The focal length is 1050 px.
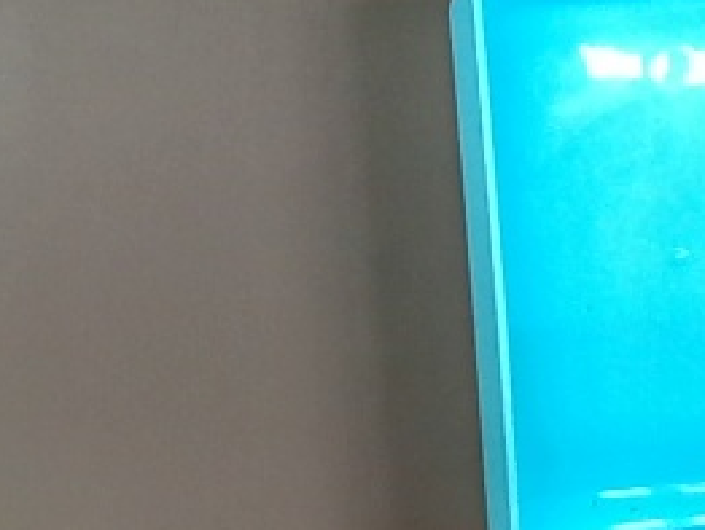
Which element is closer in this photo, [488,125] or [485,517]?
[488,125]

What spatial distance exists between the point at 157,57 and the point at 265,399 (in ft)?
0.617

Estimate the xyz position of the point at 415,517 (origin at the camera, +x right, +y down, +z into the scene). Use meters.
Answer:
(0.033, 0.137, 0.565)

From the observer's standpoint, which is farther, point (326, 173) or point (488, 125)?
point (326, 173)

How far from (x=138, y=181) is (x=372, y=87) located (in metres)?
0.132

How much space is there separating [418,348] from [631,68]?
183mm

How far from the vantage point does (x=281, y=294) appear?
552mm

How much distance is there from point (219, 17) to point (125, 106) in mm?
67

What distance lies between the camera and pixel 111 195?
540mm

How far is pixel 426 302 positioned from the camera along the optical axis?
1.836ft

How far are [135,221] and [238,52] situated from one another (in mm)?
103

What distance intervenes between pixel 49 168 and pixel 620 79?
0.988 feet

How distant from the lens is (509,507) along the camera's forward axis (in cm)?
46.9

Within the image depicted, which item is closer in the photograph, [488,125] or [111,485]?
[488,125]

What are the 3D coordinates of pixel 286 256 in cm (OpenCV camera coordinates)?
(-3.6, -0.4, 55.1)

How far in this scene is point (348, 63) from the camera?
54.9 cm

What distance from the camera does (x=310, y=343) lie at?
1.820ft

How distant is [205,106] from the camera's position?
21.37 inches

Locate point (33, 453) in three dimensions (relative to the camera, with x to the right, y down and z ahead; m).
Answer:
(-0.172, 0.101, 0.542)

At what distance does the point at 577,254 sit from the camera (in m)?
0.566

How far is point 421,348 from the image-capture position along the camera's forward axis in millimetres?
561
